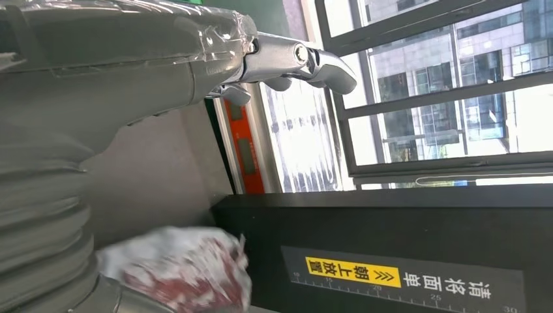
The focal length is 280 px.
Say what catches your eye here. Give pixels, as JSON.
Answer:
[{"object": "crumpled white plastic parcel", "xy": [180, 271]}, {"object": "windows", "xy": [417, 98]}]

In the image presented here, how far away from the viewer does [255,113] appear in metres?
0.390

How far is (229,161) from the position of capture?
40.4cm

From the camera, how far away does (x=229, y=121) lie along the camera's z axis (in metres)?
0.404

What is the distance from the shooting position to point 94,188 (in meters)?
0.243

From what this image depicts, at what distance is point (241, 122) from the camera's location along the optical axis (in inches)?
15.88
